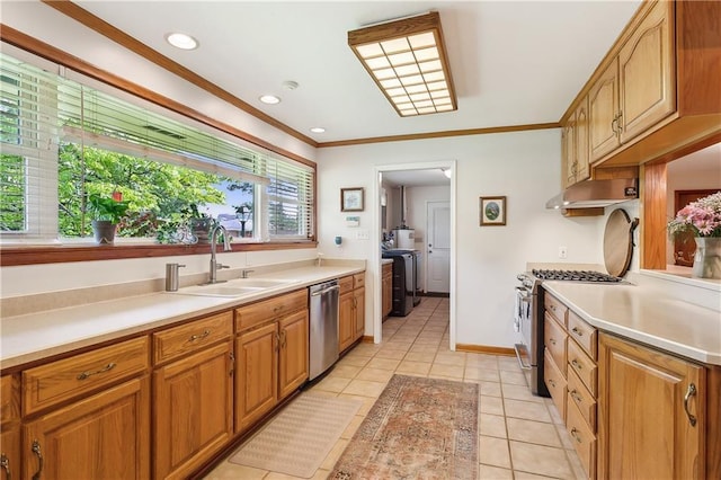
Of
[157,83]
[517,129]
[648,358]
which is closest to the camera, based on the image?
[648,358]

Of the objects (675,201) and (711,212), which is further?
(675,201)

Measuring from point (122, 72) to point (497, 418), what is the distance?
3210mm

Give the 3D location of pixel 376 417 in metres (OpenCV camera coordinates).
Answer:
(0.11, 1.23, 2.43)

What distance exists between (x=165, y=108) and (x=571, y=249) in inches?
145

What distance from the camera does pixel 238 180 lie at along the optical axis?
10.0 ft

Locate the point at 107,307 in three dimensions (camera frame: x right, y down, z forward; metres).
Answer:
(-1.25, 0.33, 1.74)

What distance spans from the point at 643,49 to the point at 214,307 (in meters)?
2.52

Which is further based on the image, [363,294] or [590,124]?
[363,294]

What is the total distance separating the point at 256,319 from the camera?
7.13 feet

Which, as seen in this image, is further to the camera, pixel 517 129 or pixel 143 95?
pixel 517 129

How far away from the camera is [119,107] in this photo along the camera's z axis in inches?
80.6

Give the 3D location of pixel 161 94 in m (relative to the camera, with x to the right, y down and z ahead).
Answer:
(-1.27, -0.93, 2.24)

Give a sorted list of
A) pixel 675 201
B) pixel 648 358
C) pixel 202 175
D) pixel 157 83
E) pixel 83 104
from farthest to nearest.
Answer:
pixel 675 201
pixel 202 175
pixel 157 83
pixel 83 104
pixel 648 358

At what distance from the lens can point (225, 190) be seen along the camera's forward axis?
2963 millimetres

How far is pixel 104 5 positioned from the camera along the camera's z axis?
1.73m

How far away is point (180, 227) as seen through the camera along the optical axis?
245cm

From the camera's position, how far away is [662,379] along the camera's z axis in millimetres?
1243

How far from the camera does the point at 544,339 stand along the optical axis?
2713mm

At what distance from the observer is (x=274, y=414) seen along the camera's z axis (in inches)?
97.3

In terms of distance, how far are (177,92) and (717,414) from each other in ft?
10.1

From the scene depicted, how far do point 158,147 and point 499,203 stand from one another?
311cm

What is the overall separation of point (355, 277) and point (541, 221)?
78.8 inches
